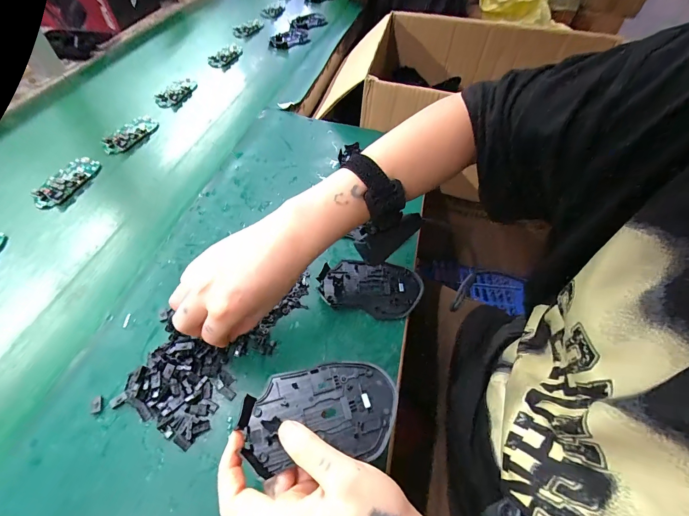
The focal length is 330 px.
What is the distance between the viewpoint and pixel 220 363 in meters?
0.31

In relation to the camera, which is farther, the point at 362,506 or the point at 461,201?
the point at 461,201

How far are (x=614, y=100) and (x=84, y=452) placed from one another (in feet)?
1.54

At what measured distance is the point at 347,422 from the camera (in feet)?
0.80

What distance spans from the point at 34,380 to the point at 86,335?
5.1 centimetres

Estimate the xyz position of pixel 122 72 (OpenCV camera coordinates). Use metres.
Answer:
(-0.455, -0.380, 0.671)

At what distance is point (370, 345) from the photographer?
0.34m

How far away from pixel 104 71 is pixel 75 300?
57.1 cm

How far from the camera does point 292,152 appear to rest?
1.705ft

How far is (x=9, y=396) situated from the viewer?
0.29m

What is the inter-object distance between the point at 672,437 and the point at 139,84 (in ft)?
2.88

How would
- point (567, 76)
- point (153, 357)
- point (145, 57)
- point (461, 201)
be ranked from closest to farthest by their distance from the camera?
point (567, 76) < point (153, 357) < point (461, 201) < point (145, 57)

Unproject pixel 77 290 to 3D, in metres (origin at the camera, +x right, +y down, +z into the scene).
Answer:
(-0.289, 0.035, 0.352)

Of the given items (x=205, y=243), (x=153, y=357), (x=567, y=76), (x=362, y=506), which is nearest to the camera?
(x=362, y=506)

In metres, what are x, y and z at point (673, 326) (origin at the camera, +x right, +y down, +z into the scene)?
(0.198, 0.041, 0.198)

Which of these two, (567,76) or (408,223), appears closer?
(567,76)

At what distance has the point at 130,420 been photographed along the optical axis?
0.27m

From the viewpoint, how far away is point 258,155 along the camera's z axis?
493 mm

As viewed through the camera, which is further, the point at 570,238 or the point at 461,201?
the point at 461,201

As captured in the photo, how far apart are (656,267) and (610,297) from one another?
1.35 inches

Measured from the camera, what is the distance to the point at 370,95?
547 millimetres

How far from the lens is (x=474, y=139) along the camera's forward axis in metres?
0.29

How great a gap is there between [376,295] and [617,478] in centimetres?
23.3
